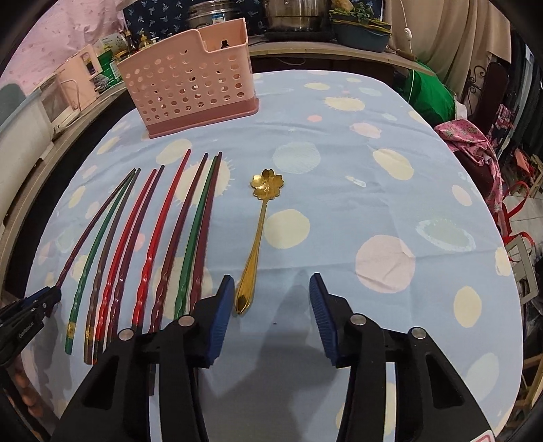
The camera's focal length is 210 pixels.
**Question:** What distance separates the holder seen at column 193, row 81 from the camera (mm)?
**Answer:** 214 millimeters.

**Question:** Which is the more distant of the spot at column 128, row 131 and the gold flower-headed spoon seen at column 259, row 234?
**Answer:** The spot at column 128, row 131.

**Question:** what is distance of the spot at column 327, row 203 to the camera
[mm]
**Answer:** 169 millimeters.

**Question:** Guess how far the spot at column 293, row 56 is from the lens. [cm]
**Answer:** 54.2 centimeters.

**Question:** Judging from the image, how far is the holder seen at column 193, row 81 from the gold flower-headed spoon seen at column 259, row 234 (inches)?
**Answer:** 8.9 inches.

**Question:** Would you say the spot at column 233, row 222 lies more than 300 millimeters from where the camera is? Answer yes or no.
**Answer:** No.

